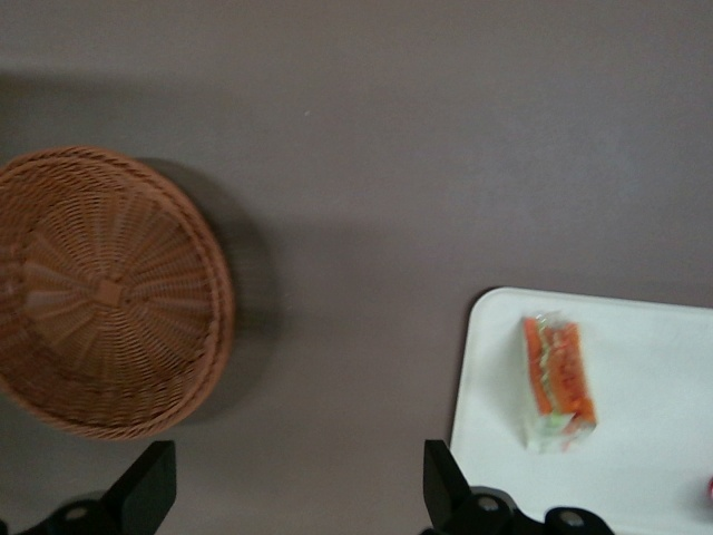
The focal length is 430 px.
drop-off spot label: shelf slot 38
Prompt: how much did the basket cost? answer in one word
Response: unknown

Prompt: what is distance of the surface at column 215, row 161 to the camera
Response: about 43.5 cm

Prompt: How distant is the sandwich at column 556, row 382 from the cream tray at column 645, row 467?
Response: about 15.8 cm

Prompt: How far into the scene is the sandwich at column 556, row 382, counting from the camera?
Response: about 40.5 cm

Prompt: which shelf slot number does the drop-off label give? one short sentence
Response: the label says shelf slot 38.

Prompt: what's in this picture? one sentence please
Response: a round woven basket sits on the left of a grey surface, a white tray holding a wrapped sandwich is on the right, and black gripper fingers show at the bottom edge.

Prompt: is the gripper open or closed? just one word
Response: open

